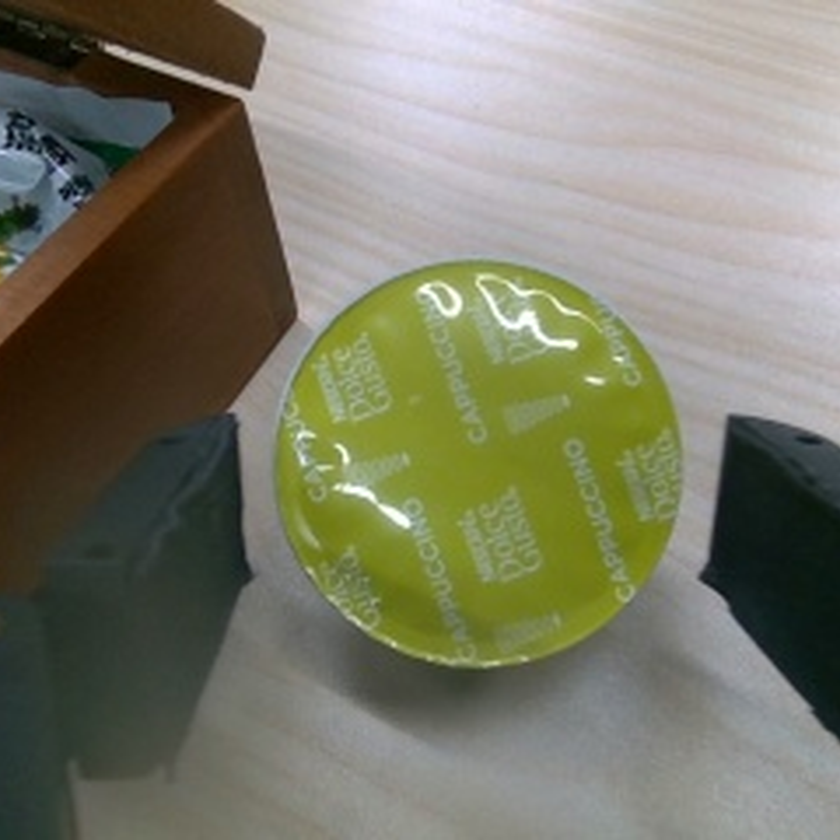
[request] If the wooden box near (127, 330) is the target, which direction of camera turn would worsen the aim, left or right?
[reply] Right
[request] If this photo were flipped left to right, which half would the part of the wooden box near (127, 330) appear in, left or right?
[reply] Right
